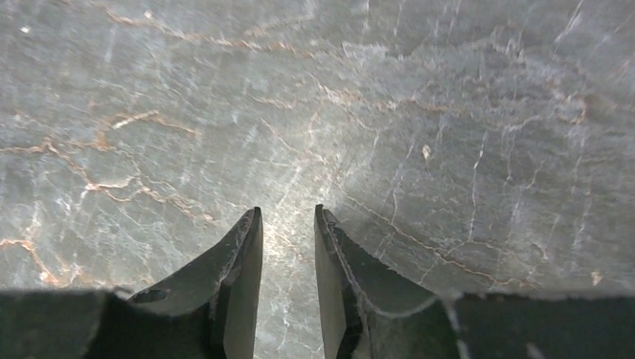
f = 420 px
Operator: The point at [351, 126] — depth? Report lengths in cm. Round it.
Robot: 18 cm
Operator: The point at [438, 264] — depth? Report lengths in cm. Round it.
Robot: 17 cm
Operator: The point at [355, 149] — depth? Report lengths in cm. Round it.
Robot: 18 cm
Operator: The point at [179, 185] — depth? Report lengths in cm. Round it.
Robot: 21 cm
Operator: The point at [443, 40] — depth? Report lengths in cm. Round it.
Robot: 17 cm
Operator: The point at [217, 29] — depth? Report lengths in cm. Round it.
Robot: 21 cm
